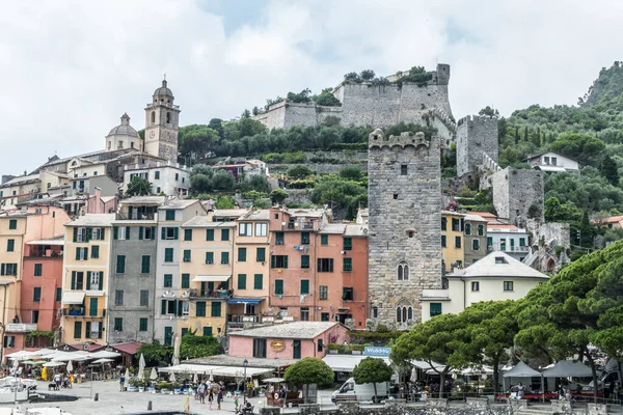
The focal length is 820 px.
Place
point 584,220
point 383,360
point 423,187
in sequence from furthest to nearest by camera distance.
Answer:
point 584,220 > point 423,187 > point 383,360

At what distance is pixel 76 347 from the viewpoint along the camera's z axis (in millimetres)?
54469

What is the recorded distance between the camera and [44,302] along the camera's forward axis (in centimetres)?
5812

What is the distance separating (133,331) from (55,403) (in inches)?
609

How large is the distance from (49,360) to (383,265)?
72.1ft

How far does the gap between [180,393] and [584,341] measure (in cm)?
2250

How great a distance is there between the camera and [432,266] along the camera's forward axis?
5259 cm

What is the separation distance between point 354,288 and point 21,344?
76.7 feet

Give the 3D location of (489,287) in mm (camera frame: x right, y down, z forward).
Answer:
(10735, 4851, 49562)

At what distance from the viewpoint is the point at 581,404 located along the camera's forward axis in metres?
34.2

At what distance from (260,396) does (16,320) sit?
22605 mm

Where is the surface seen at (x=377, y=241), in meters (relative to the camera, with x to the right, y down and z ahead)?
(4.28, 2.19, 53.38)

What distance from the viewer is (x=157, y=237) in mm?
57031

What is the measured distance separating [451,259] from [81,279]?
25867mm

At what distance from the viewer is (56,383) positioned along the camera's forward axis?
46375 millimetres

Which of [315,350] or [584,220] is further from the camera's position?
[584,220]

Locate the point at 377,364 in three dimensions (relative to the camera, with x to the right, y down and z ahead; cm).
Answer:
(328, 782, 4088)

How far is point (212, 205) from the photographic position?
6644 centimetres

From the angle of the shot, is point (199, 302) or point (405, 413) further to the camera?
point (199, 302)

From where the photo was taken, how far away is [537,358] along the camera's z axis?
40.0 meters

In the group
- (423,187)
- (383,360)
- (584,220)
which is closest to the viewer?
(383,360)

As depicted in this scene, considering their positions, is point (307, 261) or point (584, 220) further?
point (584, 220)

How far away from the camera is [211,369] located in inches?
1741
